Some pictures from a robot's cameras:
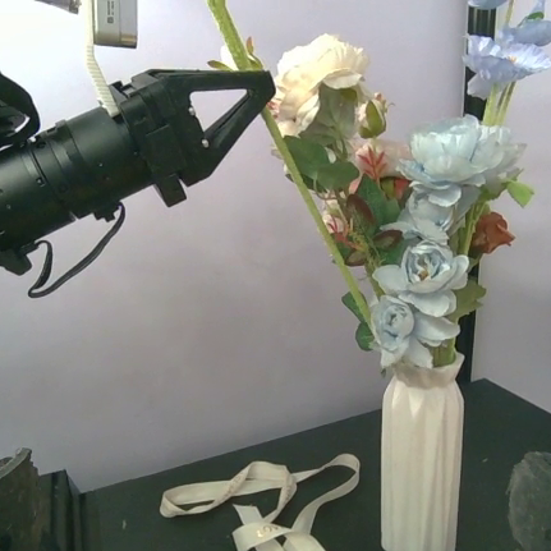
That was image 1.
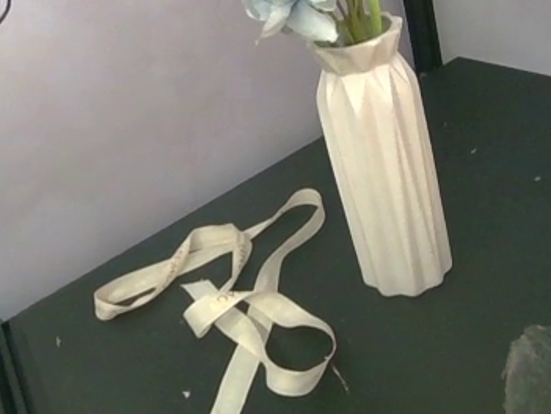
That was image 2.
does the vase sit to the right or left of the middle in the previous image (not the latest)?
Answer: right
